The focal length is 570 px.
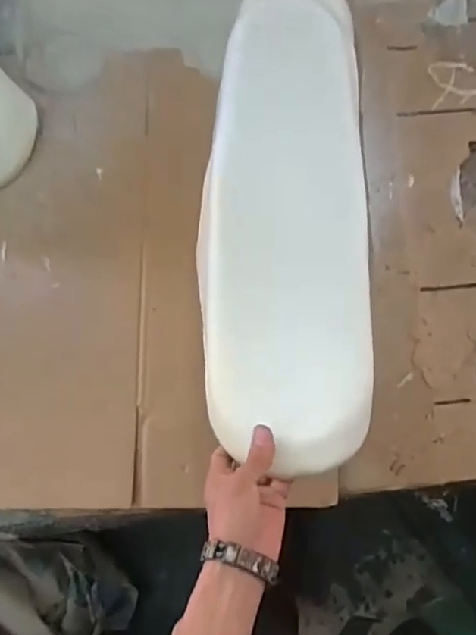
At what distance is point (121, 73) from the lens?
85.2cm

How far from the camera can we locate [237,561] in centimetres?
45.0

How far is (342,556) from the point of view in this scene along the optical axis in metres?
1.326

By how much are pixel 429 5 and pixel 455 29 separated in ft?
0.161

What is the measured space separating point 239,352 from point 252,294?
0.054m

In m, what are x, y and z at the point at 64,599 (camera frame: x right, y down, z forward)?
(-0.380, 0.616, 1.230)

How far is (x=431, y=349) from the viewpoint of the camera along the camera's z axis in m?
0.672

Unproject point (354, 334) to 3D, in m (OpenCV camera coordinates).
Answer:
(0.106, 0.016, 0.517)

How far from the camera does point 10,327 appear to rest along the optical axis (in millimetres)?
769

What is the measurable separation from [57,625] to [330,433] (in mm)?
1018

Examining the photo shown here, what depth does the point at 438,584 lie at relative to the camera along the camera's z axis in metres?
1.204

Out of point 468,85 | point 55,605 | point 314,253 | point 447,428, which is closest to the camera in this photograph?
point 314,253

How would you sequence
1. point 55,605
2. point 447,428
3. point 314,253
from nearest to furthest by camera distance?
point 314,253, point 447,428, point 55,605

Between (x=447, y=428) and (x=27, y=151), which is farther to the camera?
(x=27, y=151)

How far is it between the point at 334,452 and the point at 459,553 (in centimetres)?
99.9

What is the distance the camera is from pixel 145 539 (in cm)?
133.0

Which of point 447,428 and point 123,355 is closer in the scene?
point 447,428

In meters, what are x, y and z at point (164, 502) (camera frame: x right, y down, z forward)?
(-0.088, 0.223, 0.677)

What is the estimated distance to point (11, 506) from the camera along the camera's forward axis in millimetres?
738

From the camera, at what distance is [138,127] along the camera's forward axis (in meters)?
0.817

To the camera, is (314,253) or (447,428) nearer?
(314,253)

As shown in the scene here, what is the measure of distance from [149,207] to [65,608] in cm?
92.2

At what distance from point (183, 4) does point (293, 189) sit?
49.7cm
